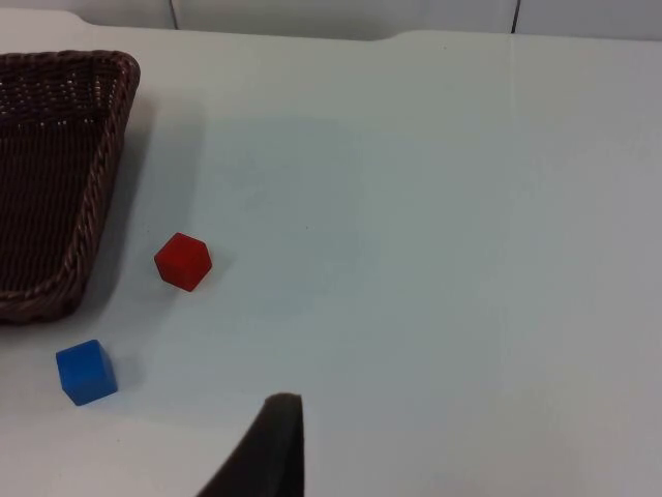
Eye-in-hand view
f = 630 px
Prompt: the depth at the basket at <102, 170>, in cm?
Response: Maybe 48.9 centimeters.

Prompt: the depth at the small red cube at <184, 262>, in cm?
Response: Maybe 47.9 centimeters.

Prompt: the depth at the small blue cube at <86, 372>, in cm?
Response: Maybe 41.6 centimeters.

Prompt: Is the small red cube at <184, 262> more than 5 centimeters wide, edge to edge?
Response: nope

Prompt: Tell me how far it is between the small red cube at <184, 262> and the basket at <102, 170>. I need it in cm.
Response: My estimate is 9.7 centimeters.

